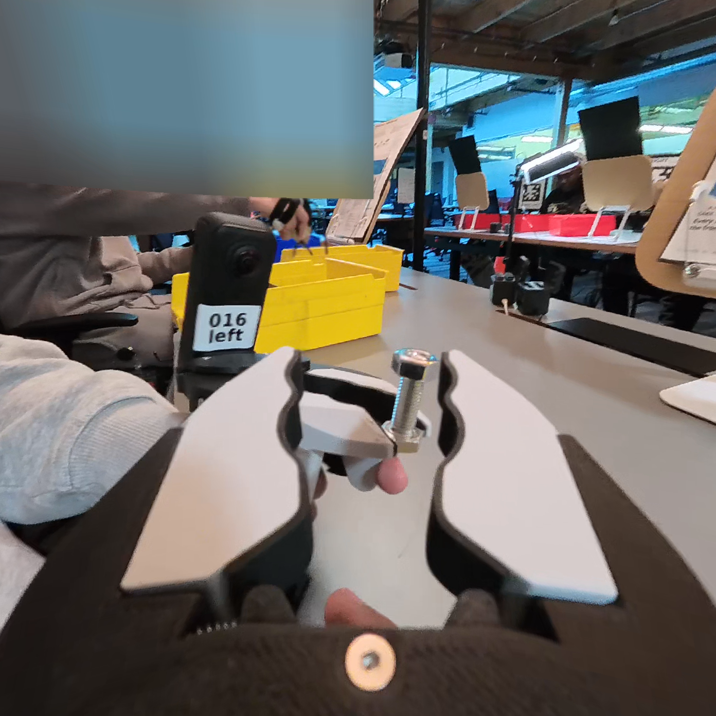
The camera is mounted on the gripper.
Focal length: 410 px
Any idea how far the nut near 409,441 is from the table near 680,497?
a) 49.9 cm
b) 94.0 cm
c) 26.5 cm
c

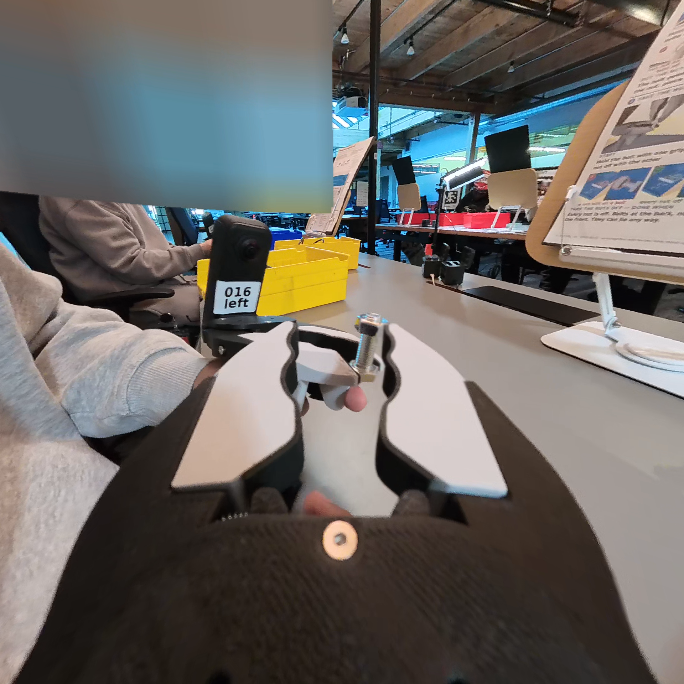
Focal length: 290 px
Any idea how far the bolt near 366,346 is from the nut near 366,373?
1.6 cm

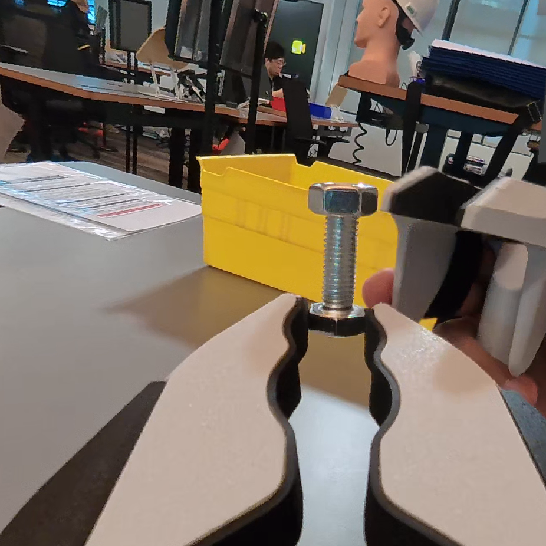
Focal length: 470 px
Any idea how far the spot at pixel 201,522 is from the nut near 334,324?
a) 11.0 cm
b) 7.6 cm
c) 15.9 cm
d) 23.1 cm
b

